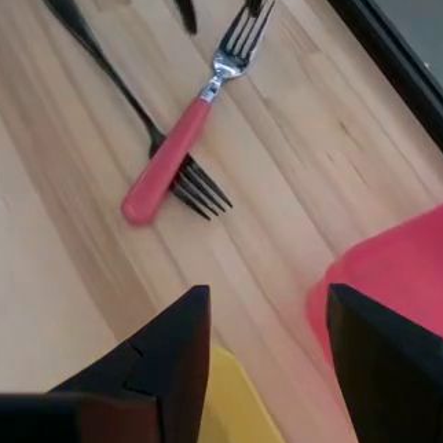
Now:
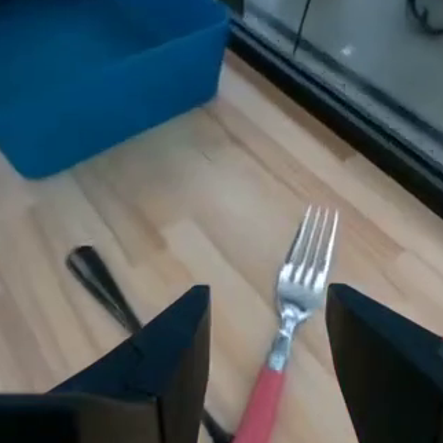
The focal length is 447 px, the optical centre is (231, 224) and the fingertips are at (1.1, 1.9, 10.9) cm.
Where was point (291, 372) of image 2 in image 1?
[216, 107]
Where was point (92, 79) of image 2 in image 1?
out of view
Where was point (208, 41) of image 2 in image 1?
out of view
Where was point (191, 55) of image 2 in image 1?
out of view
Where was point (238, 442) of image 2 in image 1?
[168, 140]
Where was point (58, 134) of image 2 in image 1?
out of view
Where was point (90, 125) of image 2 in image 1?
out of view
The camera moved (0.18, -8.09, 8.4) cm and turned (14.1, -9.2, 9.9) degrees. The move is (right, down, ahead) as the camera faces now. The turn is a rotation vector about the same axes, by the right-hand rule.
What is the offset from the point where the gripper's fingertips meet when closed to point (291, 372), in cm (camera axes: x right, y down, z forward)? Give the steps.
Same point in image 1: (216, 107)
Lens distortion: small
Without the rotation = (216, 107) rotated by (-14.1, 9.2, -9.9) degrees = (277, 217)
Disparity in y = 217 - 372 = -155 px
Pixels from centre = 217 - 224 = -7 px
Depth = (focal length × move down - pixels from centre × move ahead) / disparity = (447 × (-8.09) - (-7) × 8.4) / (-155) = (-3616.23 - (-58.8)) / (-155) = -3557.43 / (-155) = 23.0 cm
Right of the camera = (x - centre x) × depth / focal length = (291 - 231) × 23.0 / 447 = 3.1 cm
Down from the camera = (y - centre y) × depth / focal length = (372 - 224) × 23.0 / 447 = 7.6 cm
From the fingertips = (right, down, depth) - fingertips = (3.1, 7.6, 23.0) - (1.1, 1.9, 10.9) = (2.0, 5.7, 12.1) cm
Between the fingers? no
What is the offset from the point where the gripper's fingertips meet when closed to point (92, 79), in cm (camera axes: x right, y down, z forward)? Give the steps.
Same point in image 1: out of view, so can't triangulate
Depth ≈ 27.4 cm
Right of the camera = (x - centre x) × depth / focal length = (92 - 231) × 27.4 / 447 = -8.5 cm
Down from the camera = (y - centre y) × depth / focal length = (79 - 224) × 27.4 / 447 = -8.9 cm
From the fingertips = (right, down, depth) - fingertips = (-8.5, -8.9, 27.4) - (1.1, 1.9, 10.9) = (-9.6, -10.8, 16.5) cm
Between the fingers? no
